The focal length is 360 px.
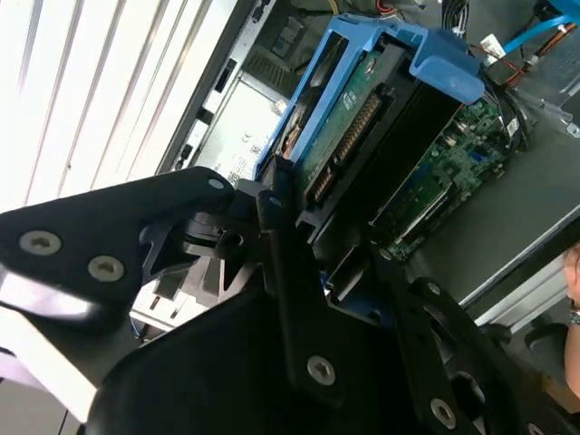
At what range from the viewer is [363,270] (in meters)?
0.118

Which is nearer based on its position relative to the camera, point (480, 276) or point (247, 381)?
point (247, 381)

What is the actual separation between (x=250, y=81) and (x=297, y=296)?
236 millimetres

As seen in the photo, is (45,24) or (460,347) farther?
(45,24)

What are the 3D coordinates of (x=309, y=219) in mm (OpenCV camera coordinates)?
(8, 1, 129)

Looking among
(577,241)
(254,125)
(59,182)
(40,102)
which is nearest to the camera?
(254,125)

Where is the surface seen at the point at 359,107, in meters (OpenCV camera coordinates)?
(0.023, -0.036, 0.119)

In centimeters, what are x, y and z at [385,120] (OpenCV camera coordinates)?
(3.0, -3.0, 11.2)

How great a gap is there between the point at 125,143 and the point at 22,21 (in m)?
0.168

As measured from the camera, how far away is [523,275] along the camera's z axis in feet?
1.155

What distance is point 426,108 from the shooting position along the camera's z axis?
109mm

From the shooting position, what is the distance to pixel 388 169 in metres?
0.119

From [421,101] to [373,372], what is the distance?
79 mm

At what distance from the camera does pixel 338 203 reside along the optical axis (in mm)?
126

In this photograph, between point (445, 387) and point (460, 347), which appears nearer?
point (445, 387)

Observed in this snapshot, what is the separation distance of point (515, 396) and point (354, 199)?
0.230ft

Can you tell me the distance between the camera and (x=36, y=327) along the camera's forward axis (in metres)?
0.062

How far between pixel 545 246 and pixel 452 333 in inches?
11.98

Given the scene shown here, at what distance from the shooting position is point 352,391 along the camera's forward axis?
0.224 feet

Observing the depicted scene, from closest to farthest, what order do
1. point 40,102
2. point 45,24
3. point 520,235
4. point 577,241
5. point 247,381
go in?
point 247,381 → point 577,241 → point 520,235 → point 45,24 → point 40,102

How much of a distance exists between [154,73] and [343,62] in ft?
1.178

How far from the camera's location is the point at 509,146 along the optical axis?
0.440 metres

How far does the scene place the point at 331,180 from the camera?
122mm
